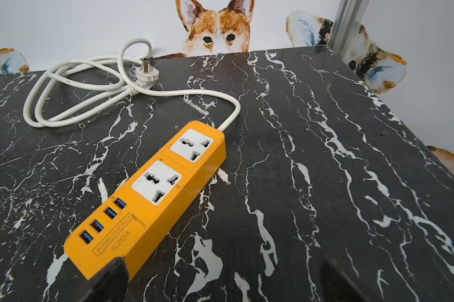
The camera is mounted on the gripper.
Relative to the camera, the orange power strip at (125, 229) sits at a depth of 6.0 inches.
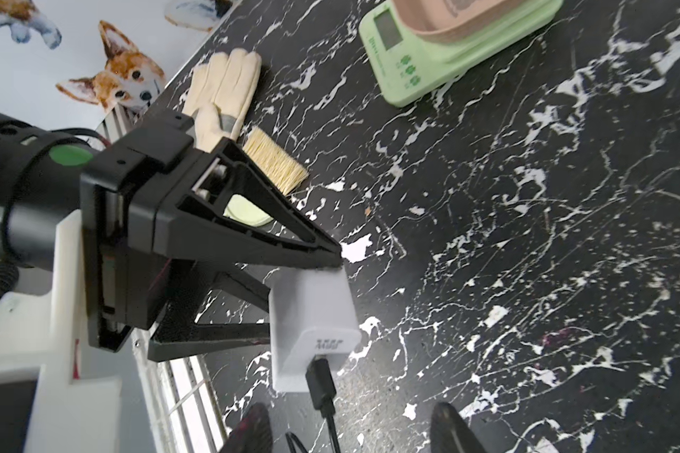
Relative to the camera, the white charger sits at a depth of 5.7 inches.
